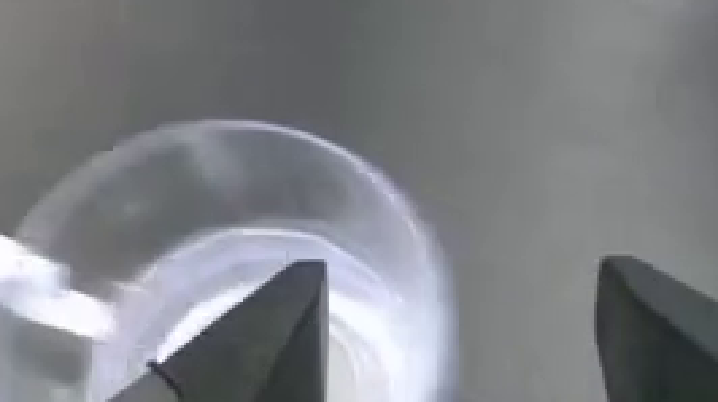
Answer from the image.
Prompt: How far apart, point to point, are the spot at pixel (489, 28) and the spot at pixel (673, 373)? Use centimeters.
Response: 18.4 cm.

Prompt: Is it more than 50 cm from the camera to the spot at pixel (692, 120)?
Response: No.

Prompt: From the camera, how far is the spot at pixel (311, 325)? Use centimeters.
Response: 8.9 cm.

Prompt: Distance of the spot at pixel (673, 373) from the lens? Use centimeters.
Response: 8.1 cm.

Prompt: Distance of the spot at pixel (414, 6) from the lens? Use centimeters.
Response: 25.6 cm.

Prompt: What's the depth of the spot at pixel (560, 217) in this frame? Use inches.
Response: 9.1 in.

